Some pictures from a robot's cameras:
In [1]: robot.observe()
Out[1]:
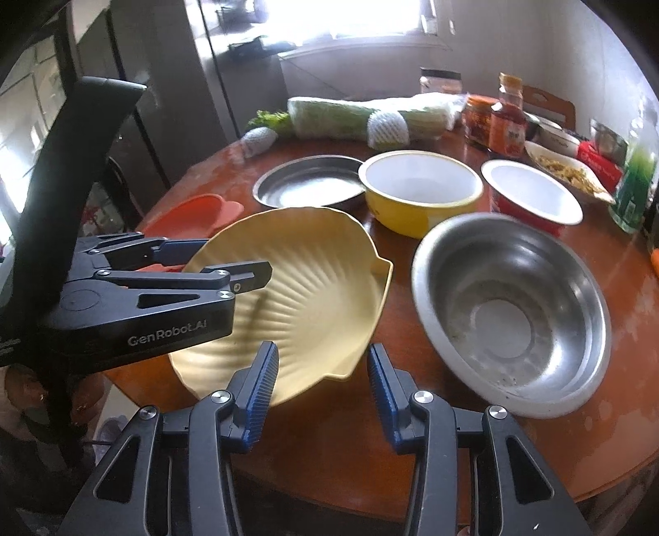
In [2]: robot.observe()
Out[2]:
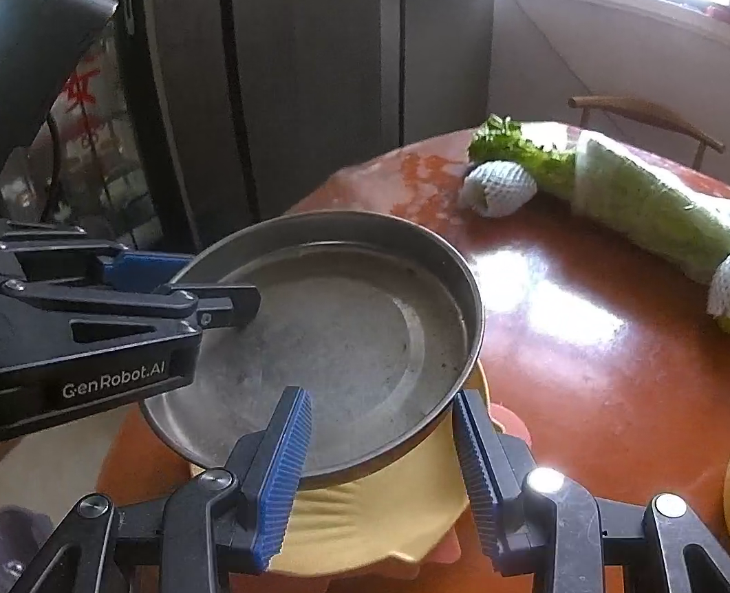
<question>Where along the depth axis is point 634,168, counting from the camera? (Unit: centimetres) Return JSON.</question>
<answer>{"answer_cm": 30.8}</answer>
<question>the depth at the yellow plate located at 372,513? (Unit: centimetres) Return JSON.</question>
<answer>{"answer_cm": 16.6}</answer>
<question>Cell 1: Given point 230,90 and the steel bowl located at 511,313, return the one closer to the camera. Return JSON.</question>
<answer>{"answer": "steel bowl located at 511,313"}</answer>
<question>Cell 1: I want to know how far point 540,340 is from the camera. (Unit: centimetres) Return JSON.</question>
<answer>{"answer_cm": 12.8}</answer>
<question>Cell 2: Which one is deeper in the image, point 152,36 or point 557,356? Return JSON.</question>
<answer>{"answer": "point 152,36"}</answer>
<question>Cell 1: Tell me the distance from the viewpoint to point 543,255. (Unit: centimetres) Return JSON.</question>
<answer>{"answer_cm": 13.9}</answer>
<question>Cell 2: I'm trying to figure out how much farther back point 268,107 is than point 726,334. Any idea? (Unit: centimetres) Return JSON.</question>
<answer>{"answer_cm": 74.0}</answer>
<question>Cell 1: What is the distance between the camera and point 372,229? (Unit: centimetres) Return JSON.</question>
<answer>{"answer_cm": 22.9}</answer>
